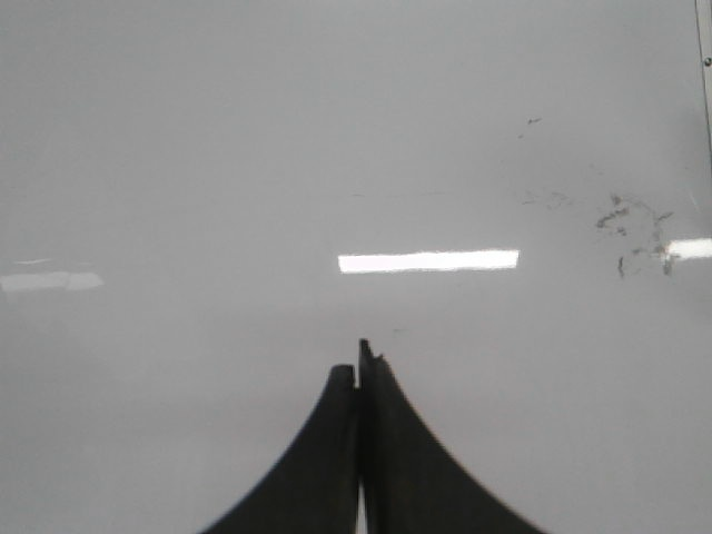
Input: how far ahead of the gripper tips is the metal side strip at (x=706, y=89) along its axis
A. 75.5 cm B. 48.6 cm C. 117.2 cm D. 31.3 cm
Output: D
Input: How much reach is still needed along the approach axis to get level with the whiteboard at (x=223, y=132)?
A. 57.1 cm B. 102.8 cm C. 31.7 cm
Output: C
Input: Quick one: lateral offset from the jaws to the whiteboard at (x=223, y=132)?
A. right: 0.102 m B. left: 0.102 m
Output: B
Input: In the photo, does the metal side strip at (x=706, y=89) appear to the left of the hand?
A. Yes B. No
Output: B
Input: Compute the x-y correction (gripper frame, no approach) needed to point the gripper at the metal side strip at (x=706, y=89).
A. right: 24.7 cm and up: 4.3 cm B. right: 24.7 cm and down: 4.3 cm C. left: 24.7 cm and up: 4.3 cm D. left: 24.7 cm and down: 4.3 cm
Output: A
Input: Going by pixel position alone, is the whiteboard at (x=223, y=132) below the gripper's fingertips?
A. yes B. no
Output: B
